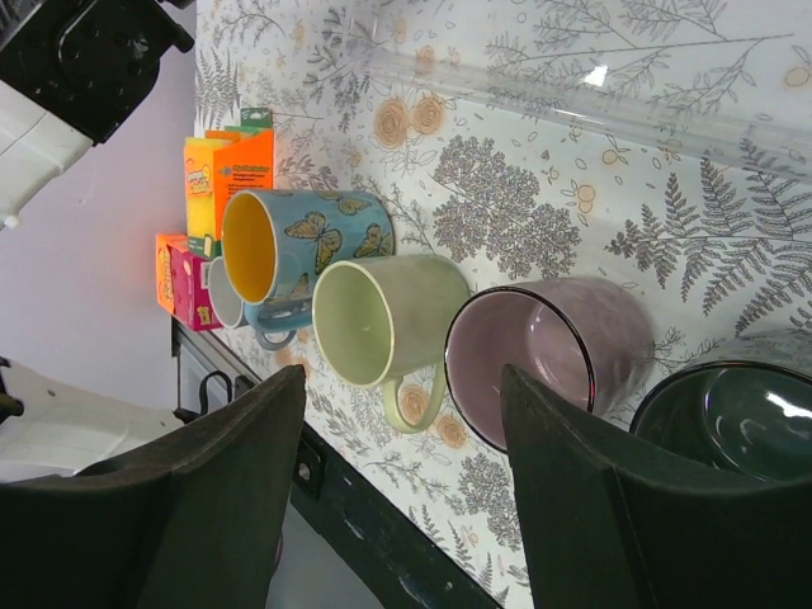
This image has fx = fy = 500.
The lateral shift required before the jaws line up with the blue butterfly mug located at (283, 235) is 8 cm to the left.
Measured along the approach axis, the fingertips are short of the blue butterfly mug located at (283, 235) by 18 cm.
